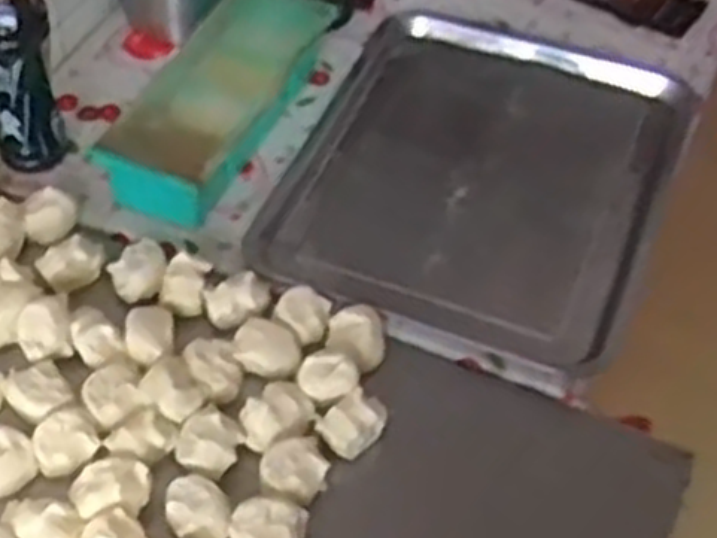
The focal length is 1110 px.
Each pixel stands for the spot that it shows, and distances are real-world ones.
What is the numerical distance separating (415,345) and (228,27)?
0.400 meters

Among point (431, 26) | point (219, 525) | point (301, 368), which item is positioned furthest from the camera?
point (431, 26)

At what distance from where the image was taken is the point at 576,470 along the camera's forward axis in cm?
93.7

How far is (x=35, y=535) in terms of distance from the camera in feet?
2.553

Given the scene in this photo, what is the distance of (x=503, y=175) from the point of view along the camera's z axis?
1119 mm

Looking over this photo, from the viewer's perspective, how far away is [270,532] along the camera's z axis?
31.53 inches

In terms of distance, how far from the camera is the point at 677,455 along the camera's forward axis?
93.3cm

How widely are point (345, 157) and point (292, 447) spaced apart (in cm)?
38.5

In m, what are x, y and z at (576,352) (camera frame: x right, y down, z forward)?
(0.179, 0.070, 0.951)

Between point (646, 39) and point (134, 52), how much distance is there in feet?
1.793

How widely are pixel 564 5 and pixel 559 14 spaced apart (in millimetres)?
14

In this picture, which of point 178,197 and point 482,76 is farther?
point 482,76

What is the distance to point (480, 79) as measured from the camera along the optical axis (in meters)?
1.234

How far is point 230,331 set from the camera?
952mm

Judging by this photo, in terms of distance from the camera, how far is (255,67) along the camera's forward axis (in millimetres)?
1149

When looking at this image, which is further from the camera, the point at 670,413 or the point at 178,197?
the point at 670,413

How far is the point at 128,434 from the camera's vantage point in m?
0.848

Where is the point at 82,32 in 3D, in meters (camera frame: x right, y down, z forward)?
(-0.295, -0.253, 1.178)

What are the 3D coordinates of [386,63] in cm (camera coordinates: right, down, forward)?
(2.9, -22.5, 125.3)

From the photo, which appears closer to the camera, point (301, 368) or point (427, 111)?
point (301, 368)

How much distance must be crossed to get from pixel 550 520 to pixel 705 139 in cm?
149.2

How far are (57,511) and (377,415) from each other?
0.260m

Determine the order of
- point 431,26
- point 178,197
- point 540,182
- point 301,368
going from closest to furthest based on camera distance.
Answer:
point 301,368 → point 178,197 → point 540,182 → point 431,26
